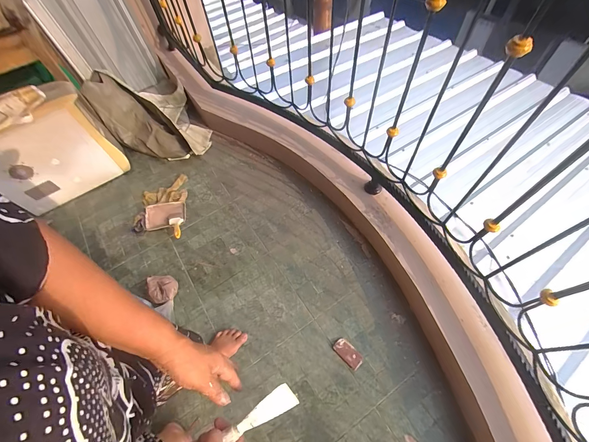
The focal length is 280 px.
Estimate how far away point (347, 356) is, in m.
1.012
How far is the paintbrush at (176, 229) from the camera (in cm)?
125.7
